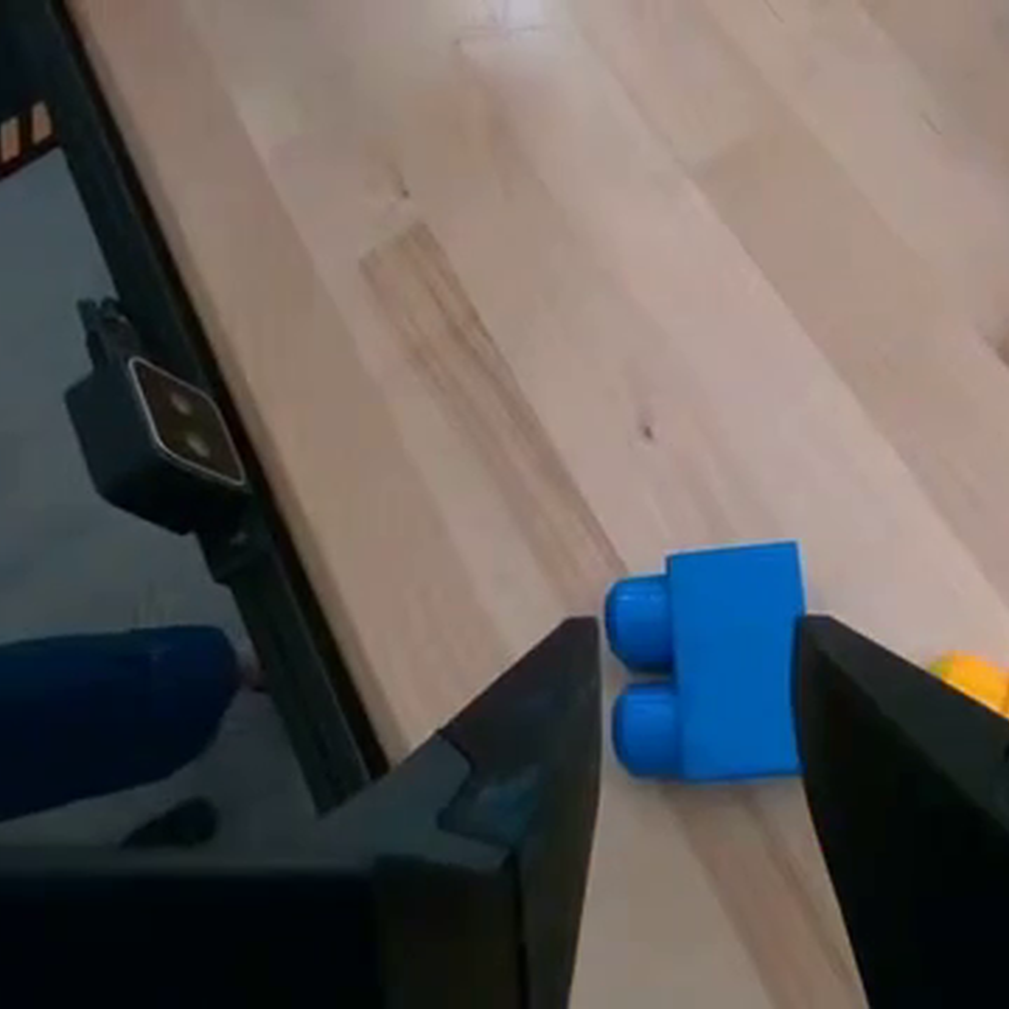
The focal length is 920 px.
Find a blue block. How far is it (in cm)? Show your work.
Location: (699, 620)
Edge pixels: (700, 554), (717, 780)
Size in the image = sqrt((717 - 700)**2 + (780 - 554)**2) = 227 px
Actual size ~ 6.2 cm
Depth = focal length * actual size / size in the image = 920 * 6.2 / 227 = 25.1 cm
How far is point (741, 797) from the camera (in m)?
0.271
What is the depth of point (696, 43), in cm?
36.0
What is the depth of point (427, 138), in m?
0.368
